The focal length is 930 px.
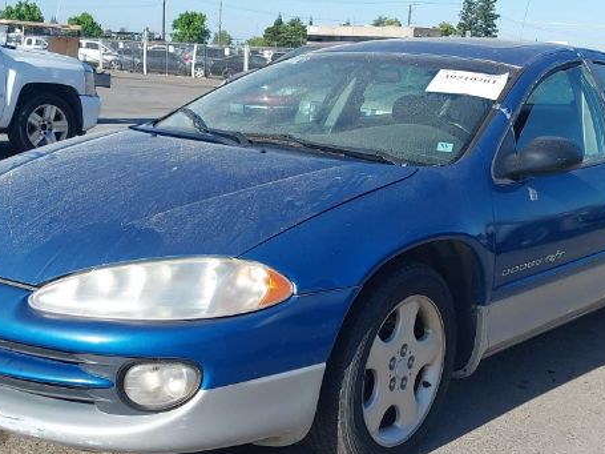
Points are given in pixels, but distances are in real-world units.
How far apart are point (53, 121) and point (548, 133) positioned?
24.9 feet

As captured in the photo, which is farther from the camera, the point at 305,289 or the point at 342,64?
the point at 342,64

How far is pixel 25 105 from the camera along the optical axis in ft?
33.2

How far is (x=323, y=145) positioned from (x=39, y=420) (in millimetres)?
1548

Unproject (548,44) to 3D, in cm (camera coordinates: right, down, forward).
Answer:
(118, -88, 444)

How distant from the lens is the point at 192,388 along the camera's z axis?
2614mm

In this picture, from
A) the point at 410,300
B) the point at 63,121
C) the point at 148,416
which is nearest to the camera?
the point at 148,416

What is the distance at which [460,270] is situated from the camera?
338 centimetres

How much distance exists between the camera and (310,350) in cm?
275

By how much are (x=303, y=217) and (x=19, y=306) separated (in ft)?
2.88

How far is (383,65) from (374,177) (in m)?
1.13

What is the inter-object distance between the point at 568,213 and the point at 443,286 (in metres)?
0.85

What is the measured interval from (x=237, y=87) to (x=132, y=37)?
51.3m

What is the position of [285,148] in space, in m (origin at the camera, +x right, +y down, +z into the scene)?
(-0.07, -0.31, 3.62)

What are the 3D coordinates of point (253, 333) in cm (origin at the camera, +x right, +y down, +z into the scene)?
(-14, 30, 263)

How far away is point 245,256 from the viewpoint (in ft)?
8.84

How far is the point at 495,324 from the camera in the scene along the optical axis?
3521 millimetres

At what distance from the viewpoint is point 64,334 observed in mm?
2572

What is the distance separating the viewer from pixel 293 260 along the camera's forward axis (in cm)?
273

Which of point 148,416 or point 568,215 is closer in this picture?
point 148,416

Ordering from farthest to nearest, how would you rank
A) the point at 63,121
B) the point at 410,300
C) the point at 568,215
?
1. the point at 63,121
2. the point at 568,215
3. the point at 410,300

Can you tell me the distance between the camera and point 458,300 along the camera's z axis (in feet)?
11.2

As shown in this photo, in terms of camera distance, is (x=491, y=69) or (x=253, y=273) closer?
(x=253, y=273)
